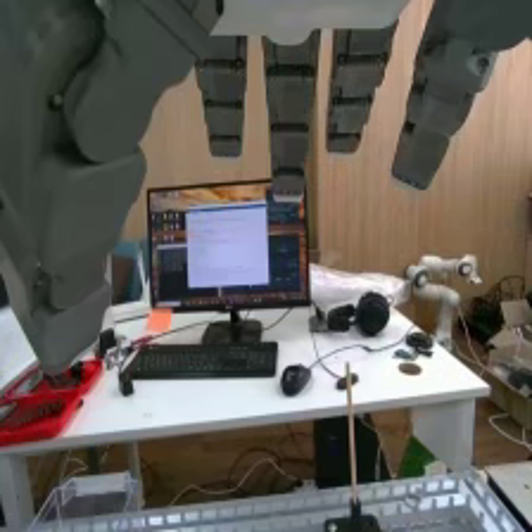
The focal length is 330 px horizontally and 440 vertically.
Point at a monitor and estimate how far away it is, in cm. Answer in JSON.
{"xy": [231, 248], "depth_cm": 108.9}
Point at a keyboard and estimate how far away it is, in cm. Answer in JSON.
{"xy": [224, 362], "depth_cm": 94.1}
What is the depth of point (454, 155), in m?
2.727
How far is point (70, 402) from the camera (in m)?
0.808
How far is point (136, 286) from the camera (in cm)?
230.6
